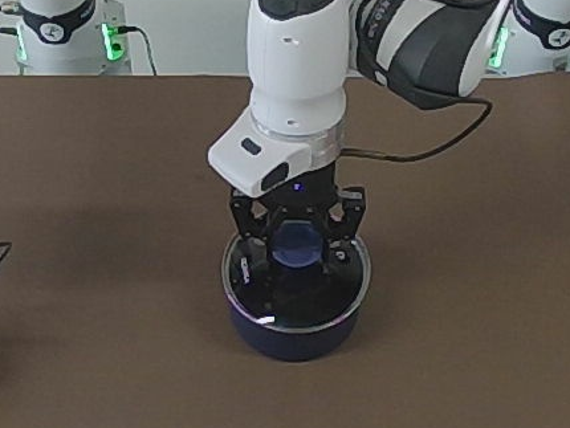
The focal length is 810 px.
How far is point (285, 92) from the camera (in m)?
0.680
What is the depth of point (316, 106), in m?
0.697
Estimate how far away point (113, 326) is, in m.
0.990
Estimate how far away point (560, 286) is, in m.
1.030
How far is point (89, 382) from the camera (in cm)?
94.6
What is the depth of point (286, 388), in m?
0.942
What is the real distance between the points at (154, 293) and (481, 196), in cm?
46.1
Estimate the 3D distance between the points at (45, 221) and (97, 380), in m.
0.249
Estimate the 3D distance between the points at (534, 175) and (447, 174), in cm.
12.2
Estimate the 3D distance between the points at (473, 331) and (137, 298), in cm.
41.6
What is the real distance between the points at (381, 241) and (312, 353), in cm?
20.0
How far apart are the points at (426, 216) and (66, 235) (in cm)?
47.8
